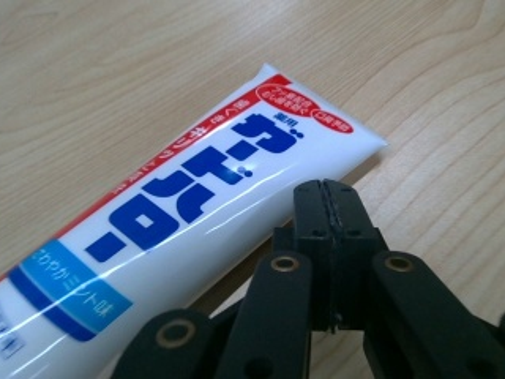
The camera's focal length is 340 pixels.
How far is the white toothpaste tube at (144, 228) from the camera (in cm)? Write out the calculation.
Real size ≈ 4.0 cm
Edge pixels: (113, 190), (197, 295)
Size in pixels = √((197 - 113)² + (295 - 190)²) = 134 px
Depth = focal length × real size / size in pixels = 340 × 4.0 / 134 = 10.1 cm
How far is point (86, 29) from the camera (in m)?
0.17
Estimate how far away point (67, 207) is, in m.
0.13
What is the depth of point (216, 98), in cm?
14.9
